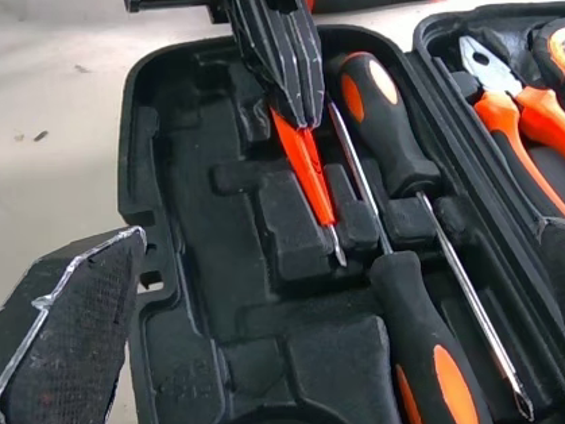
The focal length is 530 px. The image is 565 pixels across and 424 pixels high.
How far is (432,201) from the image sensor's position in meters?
0.220

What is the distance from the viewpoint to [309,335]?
180 mm

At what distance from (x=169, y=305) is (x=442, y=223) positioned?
109 millimetres

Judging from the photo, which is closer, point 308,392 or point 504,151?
point 308,392

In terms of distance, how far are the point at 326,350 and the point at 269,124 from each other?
109 mm

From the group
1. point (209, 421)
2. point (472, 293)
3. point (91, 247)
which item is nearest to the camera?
point (91, 247)

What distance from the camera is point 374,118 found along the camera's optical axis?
0.784 feet

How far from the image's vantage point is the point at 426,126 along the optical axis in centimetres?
24.0

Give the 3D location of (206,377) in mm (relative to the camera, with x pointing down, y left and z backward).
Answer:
(52, 24, -170)

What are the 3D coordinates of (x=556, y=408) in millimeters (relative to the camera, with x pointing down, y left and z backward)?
(61, -85, -168)

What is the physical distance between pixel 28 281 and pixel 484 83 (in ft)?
0.773

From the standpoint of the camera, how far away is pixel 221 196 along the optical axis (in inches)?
9.08

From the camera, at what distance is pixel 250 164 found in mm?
240

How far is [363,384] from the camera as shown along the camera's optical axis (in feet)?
0.556

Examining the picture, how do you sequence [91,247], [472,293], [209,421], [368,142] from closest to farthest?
[91,247], [209,421], [472,293], [368,142]

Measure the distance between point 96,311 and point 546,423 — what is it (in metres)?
0.148

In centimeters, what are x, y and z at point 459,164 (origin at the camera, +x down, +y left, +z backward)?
(-2.0, -7.4, -22.1)

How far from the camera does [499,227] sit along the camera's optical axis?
20.0 centimetres

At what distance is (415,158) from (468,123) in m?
0.032

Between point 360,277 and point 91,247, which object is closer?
point 91,247

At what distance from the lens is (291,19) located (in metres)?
0.231
